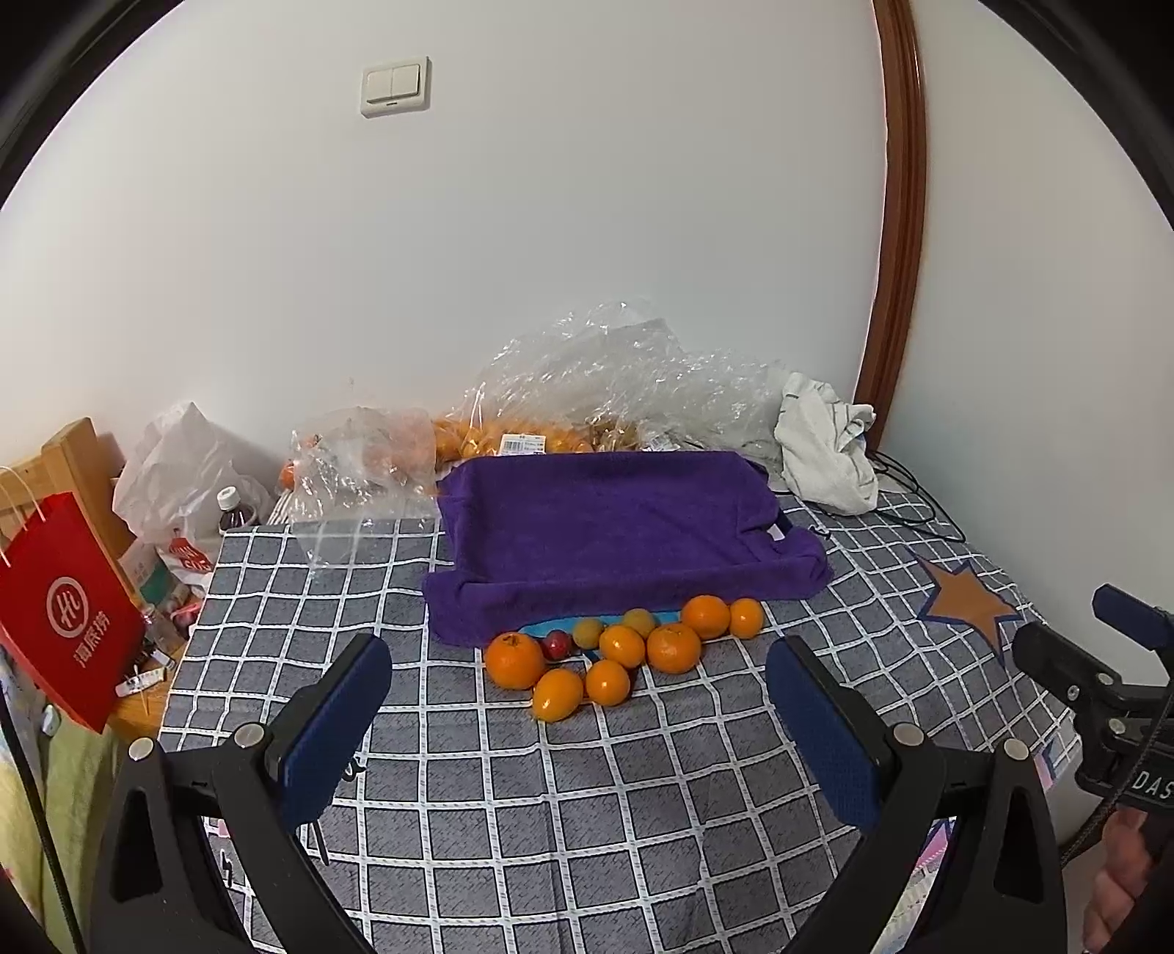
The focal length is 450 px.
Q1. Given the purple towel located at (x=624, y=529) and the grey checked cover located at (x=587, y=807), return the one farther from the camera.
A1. the purple towel

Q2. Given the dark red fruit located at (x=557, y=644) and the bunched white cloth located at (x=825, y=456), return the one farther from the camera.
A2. the bunched white cloth

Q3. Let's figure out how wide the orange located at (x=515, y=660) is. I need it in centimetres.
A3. 4.2 cm

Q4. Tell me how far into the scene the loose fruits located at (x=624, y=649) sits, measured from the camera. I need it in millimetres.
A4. 320 mm

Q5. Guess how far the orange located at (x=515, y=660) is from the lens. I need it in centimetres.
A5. 29.7 cm

